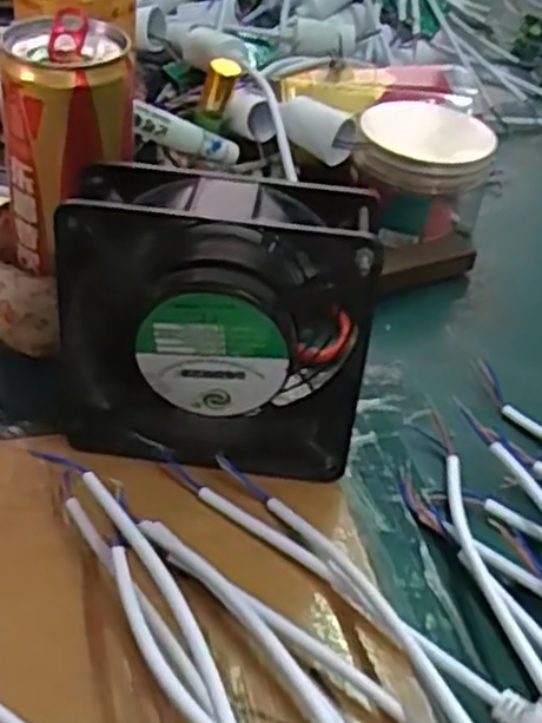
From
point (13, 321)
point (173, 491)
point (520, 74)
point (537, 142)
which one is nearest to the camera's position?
point (173, 491)

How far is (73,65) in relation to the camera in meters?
0.340

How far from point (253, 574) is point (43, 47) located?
0.775 feet

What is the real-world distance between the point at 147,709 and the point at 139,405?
0.392 feet

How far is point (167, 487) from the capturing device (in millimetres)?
360

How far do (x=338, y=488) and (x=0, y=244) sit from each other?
0.215 m

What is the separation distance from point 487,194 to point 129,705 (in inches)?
16.75

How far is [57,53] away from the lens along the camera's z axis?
1.151 feet

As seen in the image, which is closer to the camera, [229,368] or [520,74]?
[229,368]

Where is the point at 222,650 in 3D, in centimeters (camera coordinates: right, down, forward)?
(-1.7, 9.9, 30.6)

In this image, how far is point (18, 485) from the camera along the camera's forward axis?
35.2cm

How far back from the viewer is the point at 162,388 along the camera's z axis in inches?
13.54

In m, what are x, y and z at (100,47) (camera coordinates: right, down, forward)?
(-0.075, -0.138, 0.363)

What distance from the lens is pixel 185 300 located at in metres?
0.319

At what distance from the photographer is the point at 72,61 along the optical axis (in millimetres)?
341

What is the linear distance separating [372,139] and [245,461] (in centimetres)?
22.5

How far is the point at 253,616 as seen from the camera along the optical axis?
313mm

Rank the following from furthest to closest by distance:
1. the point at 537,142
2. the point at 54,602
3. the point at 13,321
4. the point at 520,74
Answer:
the point at 520,74, the point at 537,142, the point at 13,321, the point at 54,602

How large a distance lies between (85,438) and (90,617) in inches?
3.22

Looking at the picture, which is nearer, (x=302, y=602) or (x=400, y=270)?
(x=302, y=602)

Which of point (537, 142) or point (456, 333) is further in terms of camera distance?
point (537, 142)

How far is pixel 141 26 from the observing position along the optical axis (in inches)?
22.15

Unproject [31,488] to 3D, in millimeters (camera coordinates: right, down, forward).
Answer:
(-98, 51, 352)
